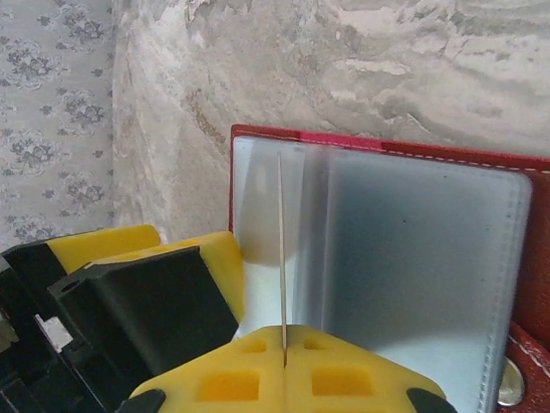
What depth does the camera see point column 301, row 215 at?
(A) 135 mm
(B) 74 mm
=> A
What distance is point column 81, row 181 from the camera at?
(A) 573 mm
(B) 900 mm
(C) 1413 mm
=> A
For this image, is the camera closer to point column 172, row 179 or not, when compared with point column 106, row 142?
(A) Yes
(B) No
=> A
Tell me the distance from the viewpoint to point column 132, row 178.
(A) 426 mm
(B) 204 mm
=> A
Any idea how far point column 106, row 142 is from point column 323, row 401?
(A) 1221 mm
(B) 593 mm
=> B
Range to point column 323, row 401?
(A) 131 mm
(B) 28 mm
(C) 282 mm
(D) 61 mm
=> D
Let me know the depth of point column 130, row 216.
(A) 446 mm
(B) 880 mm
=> A
